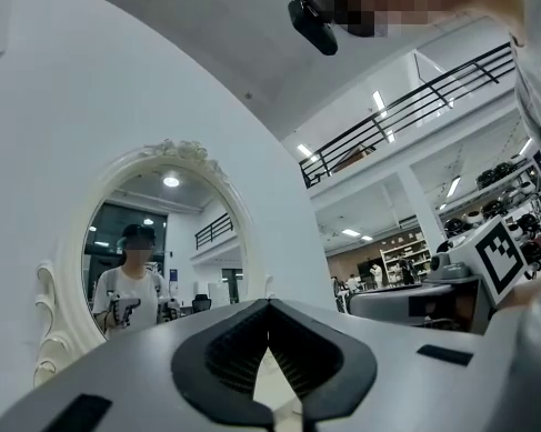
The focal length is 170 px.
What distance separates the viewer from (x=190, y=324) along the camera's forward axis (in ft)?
0.230

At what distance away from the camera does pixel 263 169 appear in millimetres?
800

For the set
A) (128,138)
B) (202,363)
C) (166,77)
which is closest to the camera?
(202,363)

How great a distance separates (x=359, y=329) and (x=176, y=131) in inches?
25.01

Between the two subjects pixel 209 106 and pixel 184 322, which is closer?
pixel 184 322

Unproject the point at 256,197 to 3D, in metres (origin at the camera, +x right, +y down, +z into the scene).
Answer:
(-0.058, -0.077, 0.672)

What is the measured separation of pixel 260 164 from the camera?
2.600ft

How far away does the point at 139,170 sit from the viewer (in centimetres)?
38.6

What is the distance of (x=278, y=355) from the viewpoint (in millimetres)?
87

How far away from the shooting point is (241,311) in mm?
90

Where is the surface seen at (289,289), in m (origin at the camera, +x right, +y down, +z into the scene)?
(0.075, 0.289, 0.628)

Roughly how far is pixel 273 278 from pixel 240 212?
266 millimetres

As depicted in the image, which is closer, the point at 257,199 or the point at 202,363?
the point at 202,363

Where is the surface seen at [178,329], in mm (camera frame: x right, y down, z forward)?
(-43, 54, 64)

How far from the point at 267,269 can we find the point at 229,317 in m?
0.511

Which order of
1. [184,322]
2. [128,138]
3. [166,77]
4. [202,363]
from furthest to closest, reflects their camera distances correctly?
[166,77] > [128,138] > [184,322] > [202,363]

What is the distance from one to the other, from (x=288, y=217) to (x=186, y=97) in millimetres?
714

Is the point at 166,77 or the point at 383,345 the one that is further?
the point at 166,77

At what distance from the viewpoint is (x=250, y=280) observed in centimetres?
51.3

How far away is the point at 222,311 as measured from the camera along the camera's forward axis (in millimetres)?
89

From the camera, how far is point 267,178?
0.794m

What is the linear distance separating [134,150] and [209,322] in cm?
48.6

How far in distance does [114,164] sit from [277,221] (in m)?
0.600
